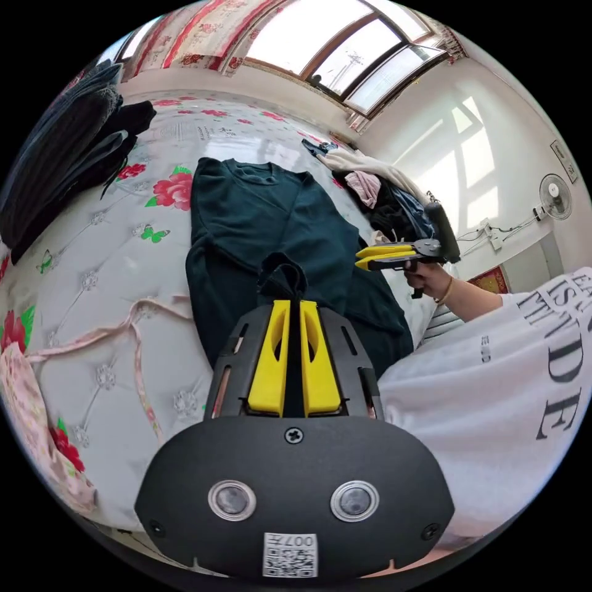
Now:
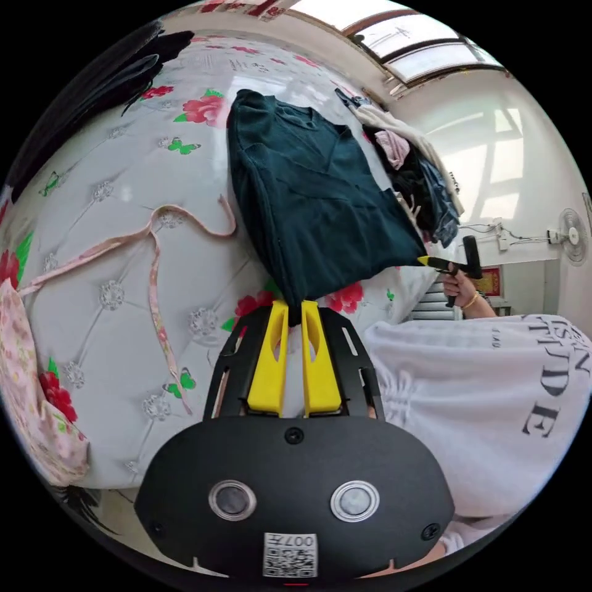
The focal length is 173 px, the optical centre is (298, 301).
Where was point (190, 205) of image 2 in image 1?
[164, 292]
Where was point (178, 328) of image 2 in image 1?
[163, 409]
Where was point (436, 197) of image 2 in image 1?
[418, 223]
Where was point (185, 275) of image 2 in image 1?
[165, 362]
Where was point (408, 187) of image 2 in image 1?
[387, 222]
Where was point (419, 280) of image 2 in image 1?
[418, 315]
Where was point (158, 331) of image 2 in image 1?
[147, 411]
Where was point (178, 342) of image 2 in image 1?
[165, 421]
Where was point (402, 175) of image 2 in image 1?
[379, 212]
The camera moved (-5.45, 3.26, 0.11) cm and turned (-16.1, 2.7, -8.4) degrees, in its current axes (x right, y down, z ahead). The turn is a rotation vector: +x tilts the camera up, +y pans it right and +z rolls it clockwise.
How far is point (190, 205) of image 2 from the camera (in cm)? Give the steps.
Same point in image 1: (164, 292)
Lens distortion: too large to triangulate
Estimated depth: about 18.2 cm
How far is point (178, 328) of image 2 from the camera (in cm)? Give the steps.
Same point in image 1: (163, 409)
Lens distortion: too large to triangulate
Estimated depth: about 17.3 cm
